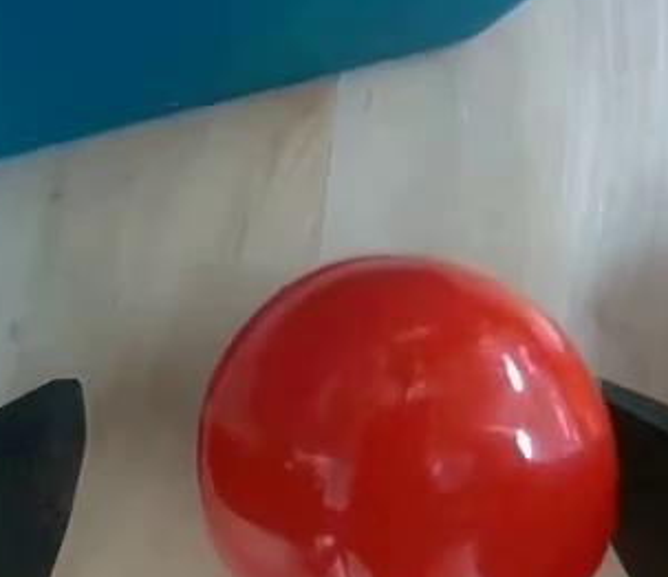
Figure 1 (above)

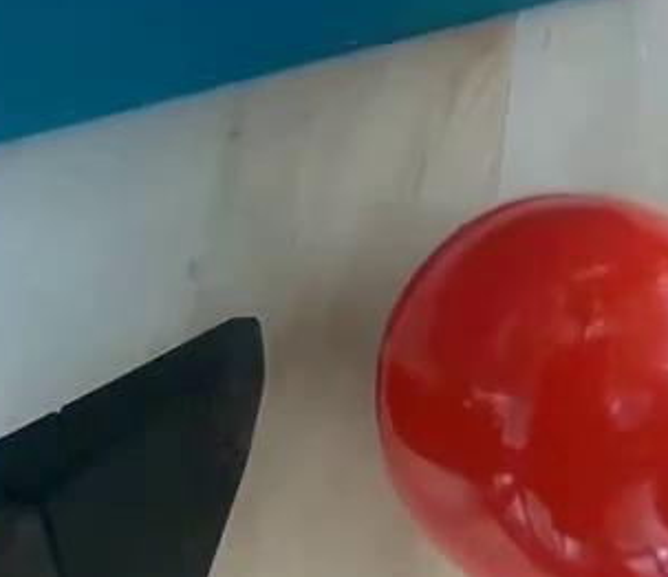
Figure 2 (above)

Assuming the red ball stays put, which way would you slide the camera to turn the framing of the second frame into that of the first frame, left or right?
Right
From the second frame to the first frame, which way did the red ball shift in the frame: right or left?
Left
